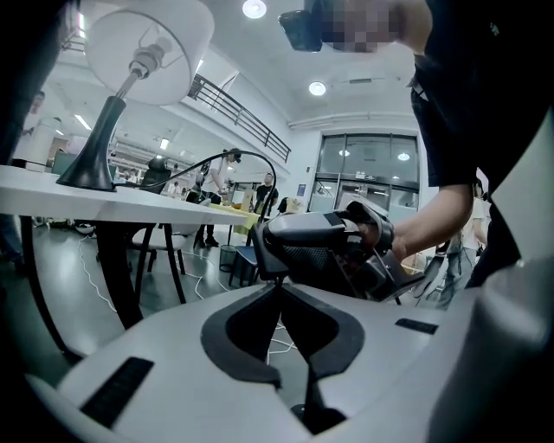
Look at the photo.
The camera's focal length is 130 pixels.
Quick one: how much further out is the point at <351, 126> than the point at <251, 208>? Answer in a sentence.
It's 2.1 m deeper.

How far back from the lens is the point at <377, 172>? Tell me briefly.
Somewhere near 3.4 m.

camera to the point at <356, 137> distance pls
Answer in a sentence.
I'd estimate 3.8 m.

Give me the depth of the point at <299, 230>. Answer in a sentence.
It's 0.1 m away.

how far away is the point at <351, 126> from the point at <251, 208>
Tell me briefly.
Best guess: 4.7 m.

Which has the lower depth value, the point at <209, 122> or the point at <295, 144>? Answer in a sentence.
The point at <209, 122> is closer to the camera.

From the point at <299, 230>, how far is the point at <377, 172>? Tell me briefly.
Roughly 4.8 m.

